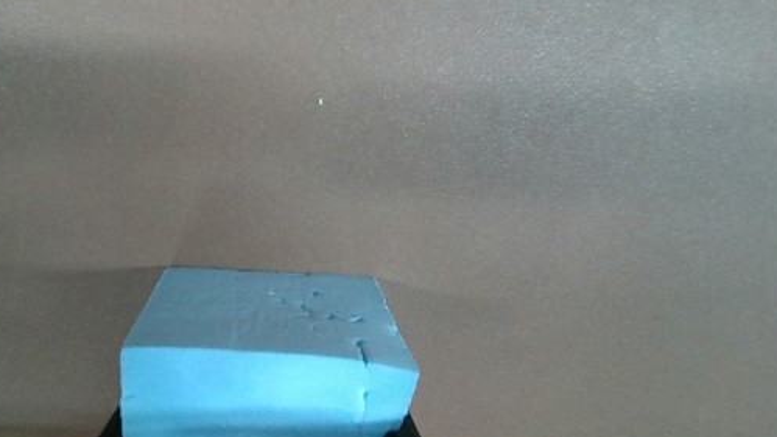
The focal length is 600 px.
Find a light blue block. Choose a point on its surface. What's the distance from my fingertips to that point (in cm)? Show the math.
Where the fingertips would meet: at (264, 408), depth ≈ 16.4 cm
Light blue block: at (267, 381), depth ≈ 12.0 cm
Ahead = object depth - fingertip depth = 12.0 - 16.4 = -4.4 cm
Right of the fingertips ≈ 0.3 cm
Down from the fingertips ≈ -2.1 cm
Total distance = sqrt(ahead^2 + right^2 + down^2) = sqrt((-4.4)^2 + 0.3^2 + (-2.1)^2) = 4.9 cm
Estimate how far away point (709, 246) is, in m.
0.183
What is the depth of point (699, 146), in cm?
17.7
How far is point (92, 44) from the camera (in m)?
0.165
